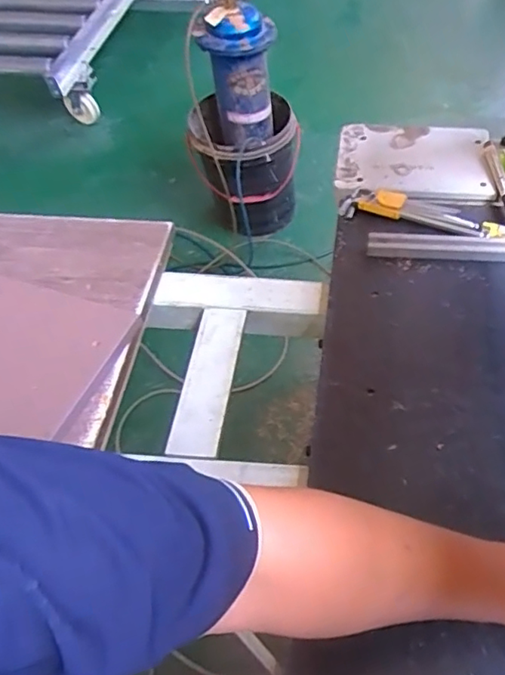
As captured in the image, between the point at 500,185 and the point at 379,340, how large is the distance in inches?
13.23

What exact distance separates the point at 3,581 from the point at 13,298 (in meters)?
0.606

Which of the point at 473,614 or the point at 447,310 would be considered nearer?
the point at 473,614

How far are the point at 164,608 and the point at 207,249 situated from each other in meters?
1.648

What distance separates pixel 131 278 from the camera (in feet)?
2.609

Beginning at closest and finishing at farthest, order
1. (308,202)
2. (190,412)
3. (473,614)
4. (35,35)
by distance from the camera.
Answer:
(473,614) < (190,412) < (308,202) < (35,35)

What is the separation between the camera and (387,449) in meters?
0.593

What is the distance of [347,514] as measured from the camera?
345 mm

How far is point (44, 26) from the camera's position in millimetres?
2389

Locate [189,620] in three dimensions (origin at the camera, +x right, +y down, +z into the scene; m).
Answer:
(-0.028, 0.141, 0.283)

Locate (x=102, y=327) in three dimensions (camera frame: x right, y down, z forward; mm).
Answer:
(-172, -11, 717)

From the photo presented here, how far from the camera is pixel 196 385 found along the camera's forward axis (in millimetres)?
710

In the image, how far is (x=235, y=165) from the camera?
1672 mm

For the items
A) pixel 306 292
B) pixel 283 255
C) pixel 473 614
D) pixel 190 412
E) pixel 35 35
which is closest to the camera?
pixel 473 614

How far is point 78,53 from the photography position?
7.389 ft

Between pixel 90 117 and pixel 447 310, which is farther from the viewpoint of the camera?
pixel 90 117

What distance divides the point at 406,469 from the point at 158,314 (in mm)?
413

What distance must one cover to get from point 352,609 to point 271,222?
1710 millimetres

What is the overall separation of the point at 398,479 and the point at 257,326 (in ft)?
1.039

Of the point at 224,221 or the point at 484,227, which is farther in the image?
the point at 224,221

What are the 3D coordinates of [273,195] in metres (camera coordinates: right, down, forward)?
(0.085, -0.460, 1.818)

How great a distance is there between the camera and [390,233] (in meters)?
0.774

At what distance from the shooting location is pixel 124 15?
2557 mm
